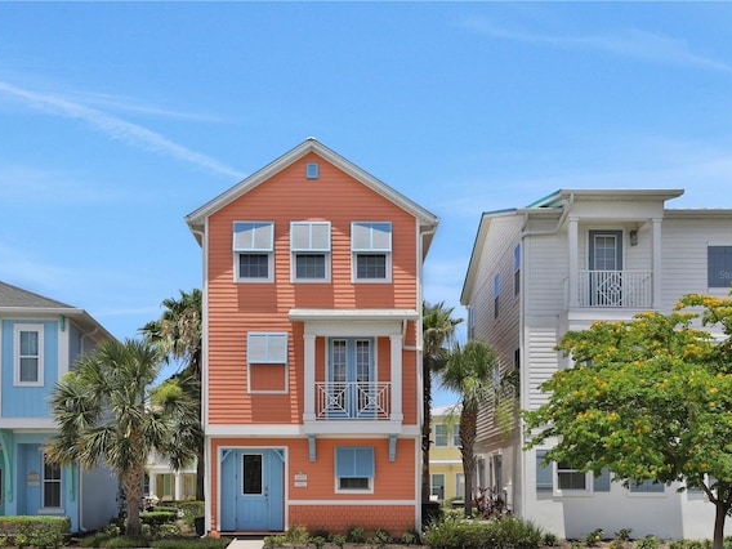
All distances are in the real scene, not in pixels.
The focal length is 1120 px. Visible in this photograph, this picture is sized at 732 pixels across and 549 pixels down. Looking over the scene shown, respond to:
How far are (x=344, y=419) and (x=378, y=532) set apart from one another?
3.03 meters

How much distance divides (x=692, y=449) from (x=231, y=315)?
12.8 meters

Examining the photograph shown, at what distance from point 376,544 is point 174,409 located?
249 inches

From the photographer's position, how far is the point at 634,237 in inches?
1217

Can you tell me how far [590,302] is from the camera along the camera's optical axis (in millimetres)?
30415

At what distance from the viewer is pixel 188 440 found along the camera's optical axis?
29807 millimetres

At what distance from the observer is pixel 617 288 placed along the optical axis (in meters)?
30.5

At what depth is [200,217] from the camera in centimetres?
3062

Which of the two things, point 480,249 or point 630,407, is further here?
point 480,249

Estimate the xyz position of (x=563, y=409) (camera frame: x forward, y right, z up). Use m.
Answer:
(24.63, 4.33, -2.95)

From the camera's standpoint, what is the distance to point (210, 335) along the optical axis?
30.2 meters

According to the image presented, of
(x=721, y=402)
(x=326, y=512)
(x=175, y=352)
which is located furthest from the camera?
(x=175, y=352)

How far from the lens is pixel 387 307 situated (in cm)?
3034

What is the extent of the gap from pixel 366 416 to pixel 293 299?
3.72 m

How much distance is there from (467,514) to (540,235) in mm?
8425

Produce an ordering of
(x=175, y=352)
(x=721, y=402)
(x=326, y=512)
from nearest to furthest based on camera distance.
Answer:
(x=721, y=402) < (x=326, y=512) < (x=175, y=352)

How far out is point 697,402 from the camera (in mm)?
23174

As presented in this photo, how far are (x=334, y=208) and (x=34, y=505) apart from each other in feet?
38.9

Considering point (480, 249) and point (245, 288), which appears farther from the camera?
point (480, 249)

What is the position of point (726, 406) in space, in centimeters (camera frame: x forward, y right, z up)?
(2356, 752, -276)

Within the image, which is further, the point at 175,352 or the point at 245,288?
the point at 175,352

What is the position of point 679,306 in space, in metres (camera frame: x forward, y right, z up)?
(25.47, 7.09, -0.71)

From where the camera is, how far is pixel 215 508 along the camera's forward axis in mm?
29940
